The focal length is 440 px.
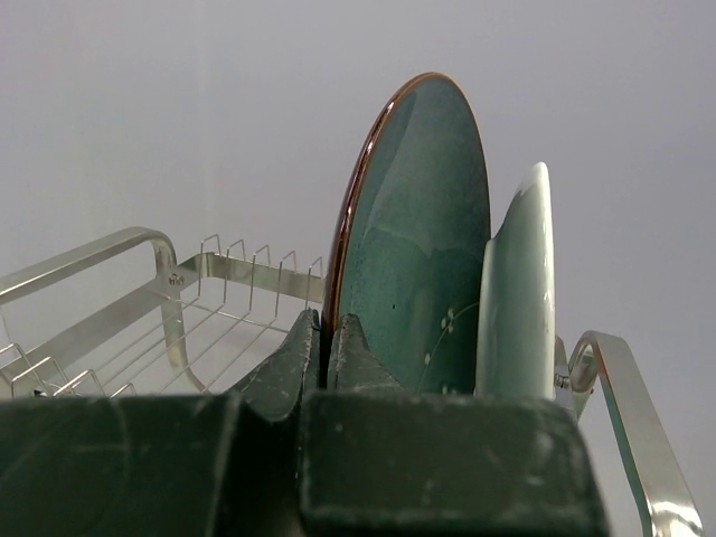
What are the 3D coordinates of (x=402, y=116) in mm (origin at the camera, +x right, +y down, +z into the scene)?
(21, -63, 178)

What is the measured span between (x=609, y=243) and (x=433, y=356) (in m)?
0.296

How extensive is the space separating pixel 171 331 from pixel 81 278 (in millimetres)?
289

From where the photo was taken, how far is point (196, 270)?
0.454 m

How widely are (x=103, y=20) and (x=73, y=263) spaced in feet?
1.085

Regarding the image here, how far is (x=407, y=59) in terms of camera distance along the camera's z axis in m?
0.422

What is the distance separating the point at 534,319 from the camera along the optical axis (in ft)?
0.545

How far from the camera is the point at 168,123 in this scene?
0.515 metres

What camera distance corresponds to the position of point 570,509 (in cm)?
2.9

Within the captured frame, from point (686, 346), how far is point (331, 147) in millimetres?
425

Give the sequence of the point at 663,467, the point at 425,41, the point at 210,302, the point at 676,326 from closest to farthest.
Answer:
the point at 663,467
the point at 425,41
the point at 676,326
the point at 210,302

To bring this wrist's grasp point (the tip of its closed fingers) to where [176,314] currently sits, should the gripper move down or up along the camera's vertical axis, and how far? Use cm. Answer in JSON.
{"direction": "down", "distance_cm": 2.6}

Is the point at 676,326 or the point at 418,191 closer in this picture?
the point at 418,191

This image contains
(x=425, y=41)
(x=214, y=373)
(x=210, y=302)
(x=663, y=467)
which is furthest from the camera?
(x=214, y=373)

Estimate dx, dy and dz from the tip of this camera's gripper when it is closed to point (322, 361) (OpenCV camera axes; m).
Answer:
(-0.002, 0.008, -0.027)

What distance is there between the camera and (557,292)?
0.463 meters

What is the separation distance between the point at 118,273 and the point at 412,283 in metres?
0.541

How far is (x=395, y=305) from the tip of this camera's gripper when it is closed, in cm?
6.4

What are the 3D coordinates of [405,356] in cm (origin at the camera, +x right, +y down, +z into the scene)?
(2.8, 4.1, 21.7)

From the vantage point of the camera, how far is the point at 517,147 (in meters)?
0.424

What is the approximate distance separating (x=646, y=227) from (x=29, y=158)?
73.8cm

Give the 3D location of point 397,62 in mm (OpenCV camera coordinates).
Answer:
(47, -205, 425)

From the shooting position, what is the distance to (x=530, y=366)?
6.43 inches

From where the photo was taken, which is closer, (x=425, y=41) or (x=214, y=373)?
(x=425, y=41)

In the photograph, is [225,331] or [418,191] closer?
[418,191]

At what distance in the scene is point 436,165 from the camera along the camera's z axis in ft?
0.711

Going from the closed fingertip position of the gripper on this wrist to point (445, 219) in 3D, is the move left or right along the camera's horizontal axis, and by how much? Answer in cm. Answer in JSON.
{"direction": "right", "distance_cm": 5.6}
